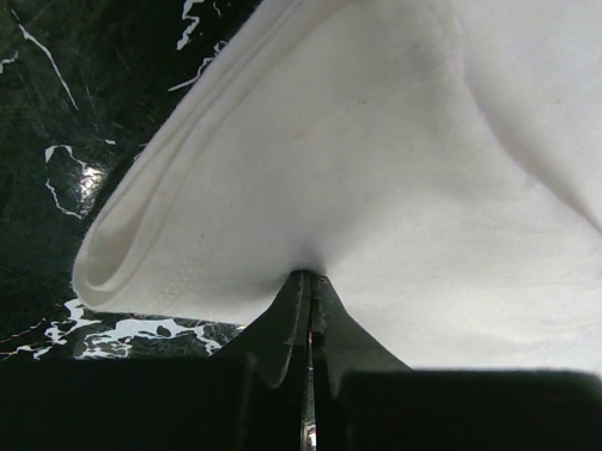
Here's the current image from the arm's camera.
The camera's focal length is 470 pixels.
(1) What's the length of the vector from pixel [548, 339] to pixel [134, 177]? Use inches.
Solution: Approximately 7.9 inches.
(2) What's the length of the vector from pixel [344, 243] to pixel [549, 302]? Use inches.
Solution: Approximately 4.2 inches.
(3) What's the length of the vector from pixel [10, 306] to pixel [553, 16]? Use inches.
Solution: Approximately 6.2 inches.
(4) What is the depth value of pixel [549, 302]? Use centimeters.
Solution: About 18.8 centimeters from the camera.
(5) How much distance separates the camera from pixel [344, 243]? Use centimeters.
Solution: It's about 13.8 centimeters away.
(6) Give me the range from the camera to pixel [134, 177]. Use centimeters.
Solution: Somewhere near 10.7 centimeters.
